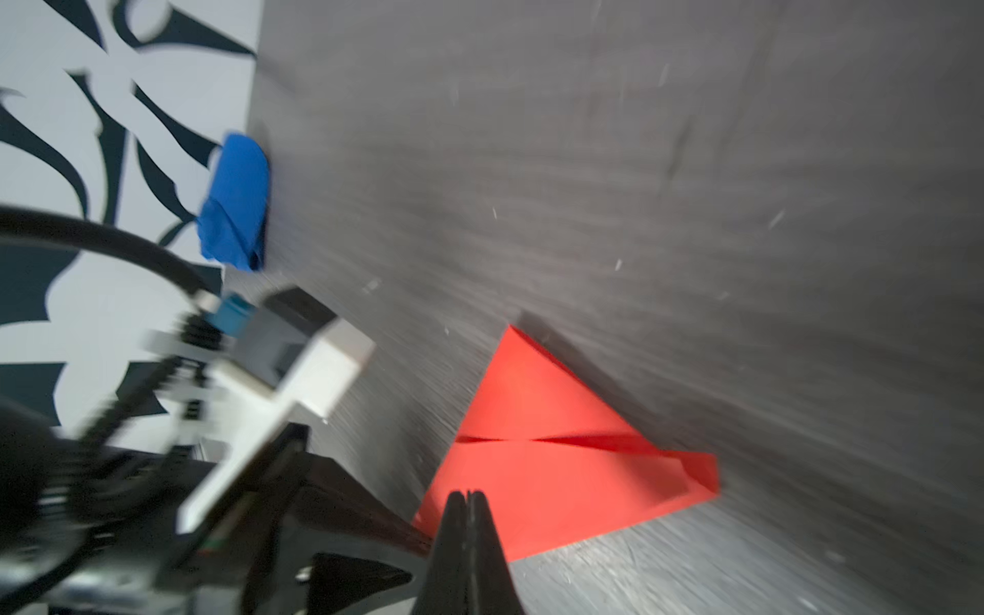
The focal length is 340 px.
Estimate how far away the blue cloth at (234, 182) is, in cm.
39.2
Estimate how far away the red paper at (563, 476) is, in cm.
13.3
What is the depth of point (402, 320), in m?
0.214
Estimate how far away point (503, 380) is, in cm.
15.0
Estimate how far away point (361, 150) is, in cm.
26.4
